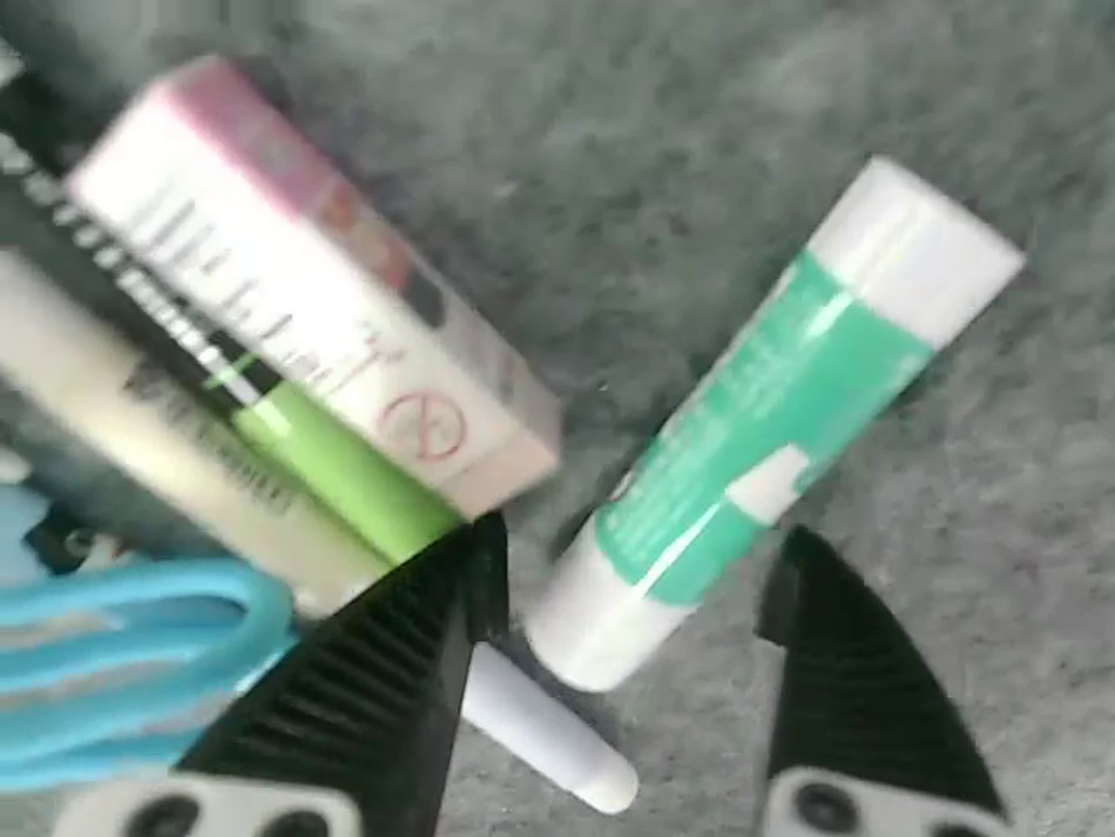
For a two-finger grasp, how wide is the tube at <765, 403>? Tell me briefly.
Edge to edge, the tube at <765, 403> spans 0.8 in.
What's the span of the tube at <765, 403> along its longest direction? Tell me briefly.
Lengthwise, the tube at <765, 403> comes in at around 3.2 in.
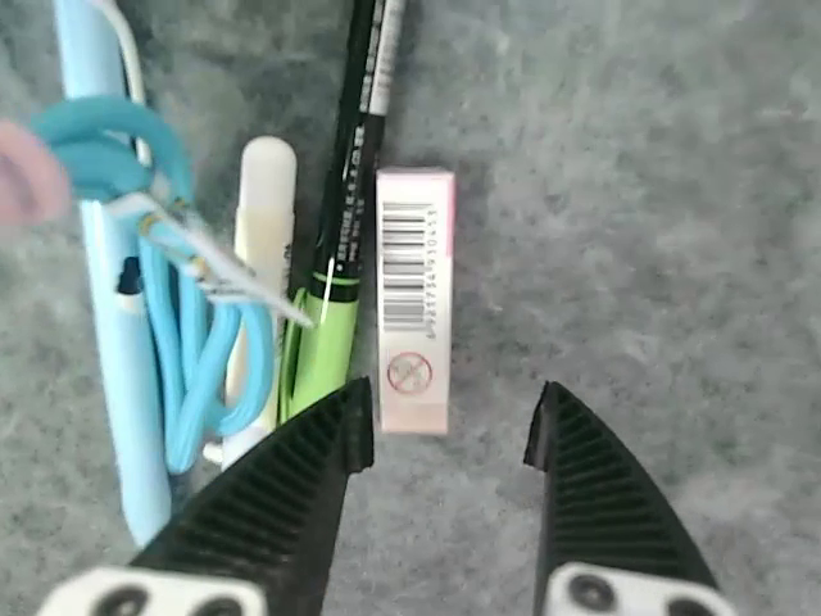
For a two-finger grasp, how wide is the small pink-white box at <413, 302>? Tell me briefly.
Edge to edge, the small pink-white box at <413, 302> spans 0.6 in.
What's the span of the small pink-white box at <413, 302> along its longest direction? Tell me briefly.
Lengthwise, the small pink-white box at <413, 302> comes in at around 2.3 in.
